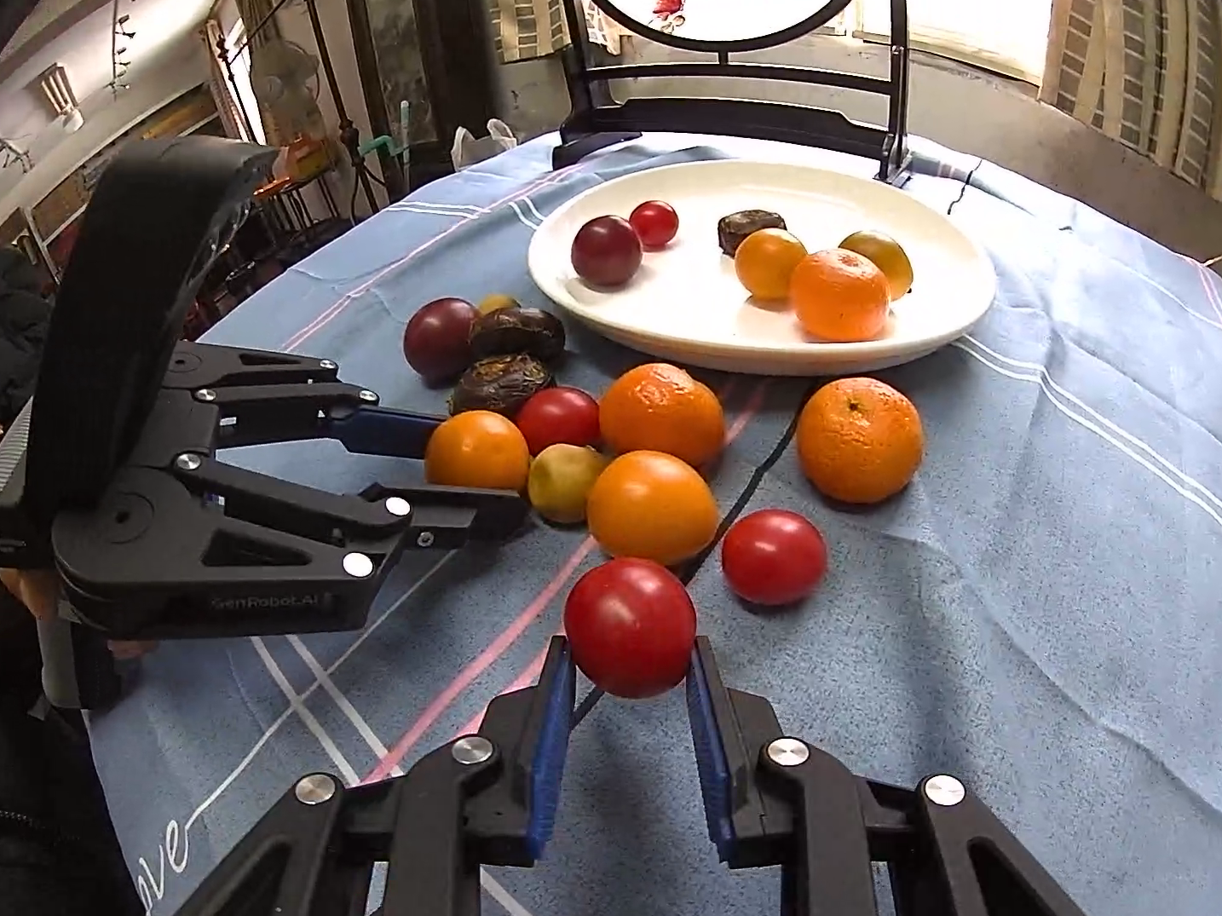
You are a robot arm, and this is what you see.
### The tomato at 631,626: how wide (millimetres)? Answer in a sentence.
Width-wise, the tomato at 631,626 comes in at 30 mm.

